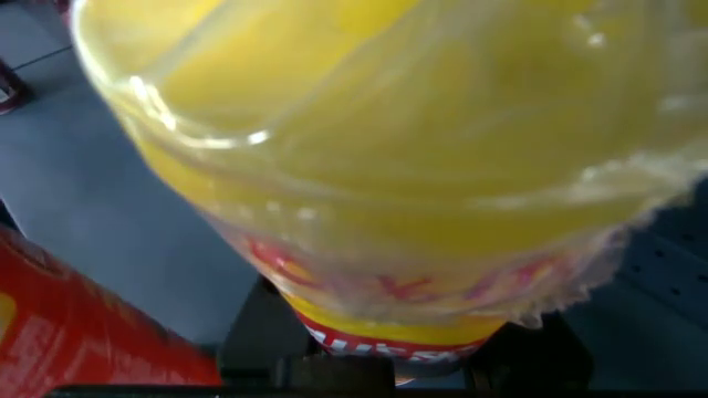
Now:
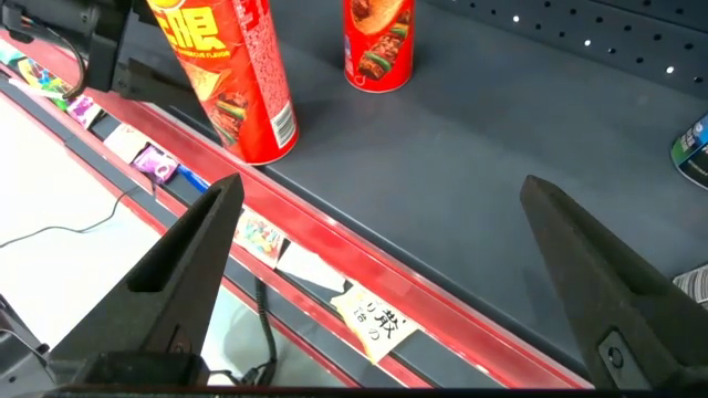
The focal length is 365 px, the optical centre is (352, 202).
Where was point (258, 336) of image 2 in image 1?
out of view
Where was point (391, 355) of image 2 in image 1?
out of view
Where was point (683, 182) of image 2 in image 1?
out of view
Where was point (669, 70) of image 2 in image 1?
out of view
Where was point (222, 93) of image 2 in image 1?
out of view
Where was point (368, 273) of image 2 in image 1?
out of view
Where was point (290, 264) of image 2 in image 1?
out of view
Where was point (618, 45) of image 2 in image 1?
out of view
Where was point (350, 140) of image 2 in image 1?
out of view
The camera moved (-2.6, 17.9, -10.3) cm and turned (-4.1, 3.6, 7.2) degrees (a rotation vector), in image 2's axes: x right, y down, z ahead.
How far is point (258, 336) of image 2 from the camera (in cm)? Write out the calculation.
Same point in image 1: out of view, so can't triangulate
Depth ≈ 108.4 cm
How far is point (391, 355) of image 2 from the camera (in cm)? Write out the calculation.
Same point in image 1: out of view, so can't triangulate
Depth ≈ 59.8 cm
